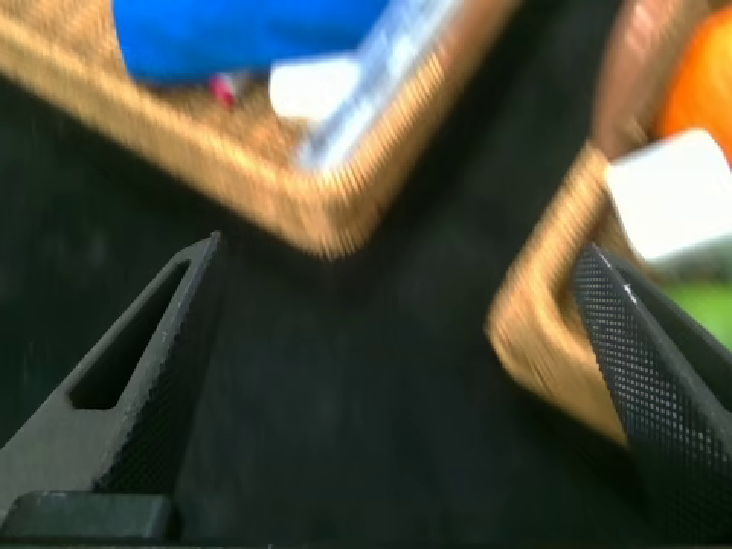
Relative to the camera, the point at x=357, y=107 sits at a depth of 9.6 in.
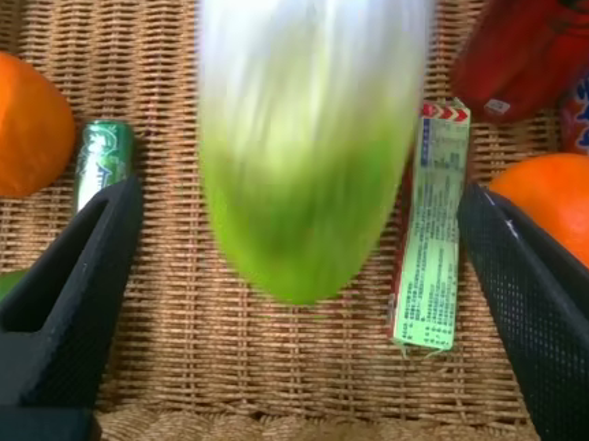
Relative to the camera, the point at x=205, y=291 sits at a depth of 9.7 in.
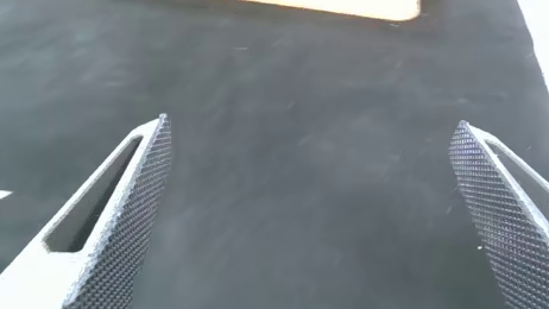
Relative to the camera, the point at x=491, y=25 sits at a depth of 17.3 in.
